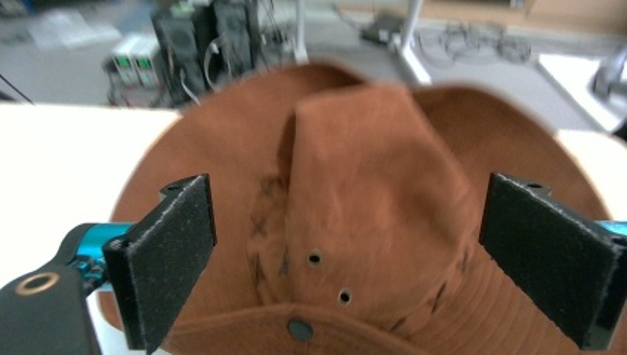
Tell me whether the spot at pixel (22,258) is closer to the camera than the spot at pixel (178,295). (yes/no) -> no
How far does the camera sit from the spot at pixel (169,277)? -> 74 millimetres
Please report the distance between the lens and the spot at pixel (539,129). -> 258 millimetres
In terms of distance to the camera, which is greater: the spot at pixel (524,218) or the spot at pixel (102,138)? -> the spot at pixel (102,138)
Please tell me the depth of the spot at pixel (154,119) as seen from the camera. -> 311 millimetres
